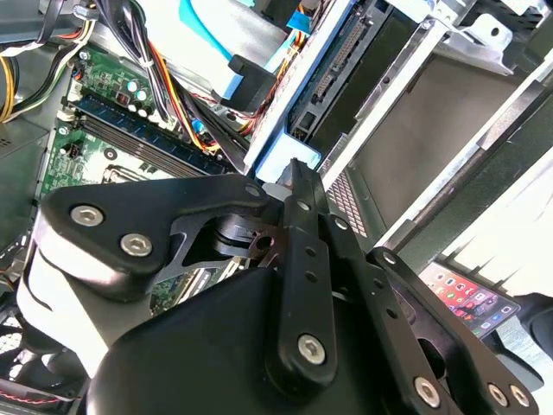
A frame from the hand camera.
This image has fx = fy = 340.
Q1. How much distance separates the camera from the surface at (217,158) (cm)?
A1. 30.7

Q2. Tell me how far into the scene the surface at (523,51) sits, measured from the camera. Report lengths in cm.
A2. 12.9

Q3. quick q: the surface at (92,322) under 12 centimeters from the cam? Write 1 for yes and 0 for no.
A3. 1

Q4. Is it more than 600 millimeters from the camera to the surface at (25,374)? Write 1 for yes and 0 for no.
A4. 0

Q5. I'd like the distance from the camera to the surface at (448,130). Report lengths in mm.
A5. 199

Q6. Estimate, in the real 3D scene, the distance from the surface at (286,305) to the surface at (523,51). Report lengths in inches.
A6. 5.3

